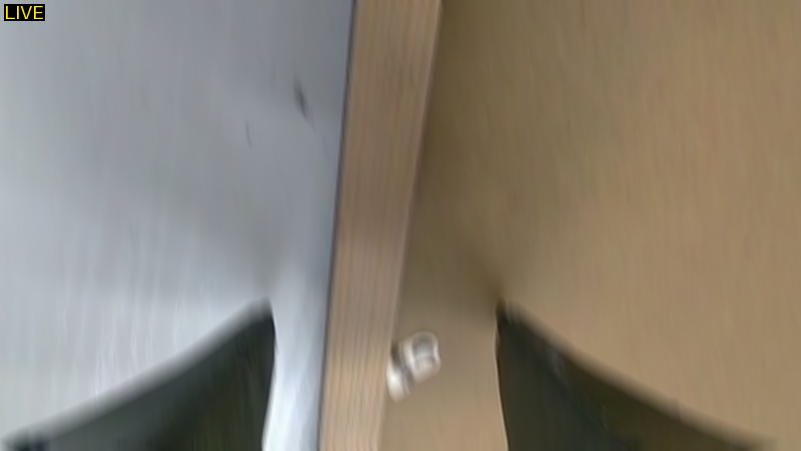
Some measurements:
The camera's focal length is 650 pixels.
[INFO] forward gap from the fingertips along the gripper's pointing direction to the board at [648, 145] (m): 0.023
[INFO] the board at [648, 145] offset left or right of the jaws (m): right 0.057
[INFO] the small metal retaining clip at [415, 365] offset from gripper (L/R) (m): right 0.009
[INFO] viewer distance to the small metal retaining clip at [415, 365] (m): 0.156
